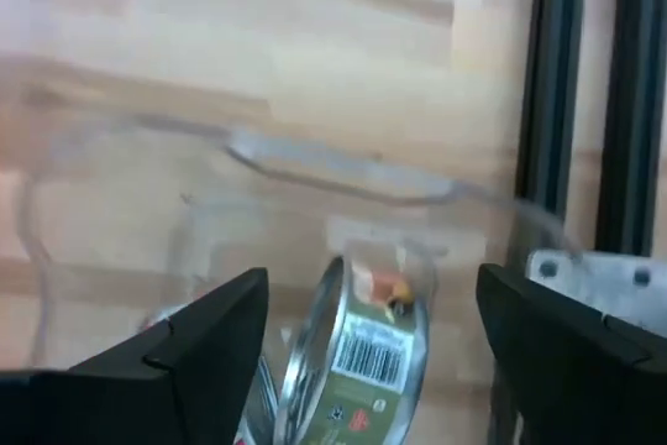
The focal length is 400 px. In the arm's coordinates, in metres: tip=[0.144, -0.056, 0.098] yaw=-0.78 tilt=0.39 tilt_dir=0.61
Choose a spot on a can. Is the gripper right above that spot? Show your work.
Can: pixel (355, 371)
Spot straight below the gripper: (348, 261)
Error right in the image ≈ -0.005 m
Error up in the image ≈ -0.030 m
Image right, in the arm's axes = (cos(yaw), sin(yaw)) = (cos(-0.78), sin(-0.78)) = (0.711, -0.703)
Image up, in the arm's axes = (-sin(yaw), cos(yaw)) = (0.703, 0.711)
Move = error right · image right + error up · image up = -0.005 · (0.711, -0.703) + (-0.030) · (0.703, 0.711) = (-0.025, -0.018) m
Target = tip + move = (0.144, -0.056) + (-0.025, -0.018) = (0.119, -0.074) m
Length of the move = √((-0.025)² + (-0.018)²) = 0.031 m
Lined up (within 0.02 m)? 0.031 ≥ 0.02, so no
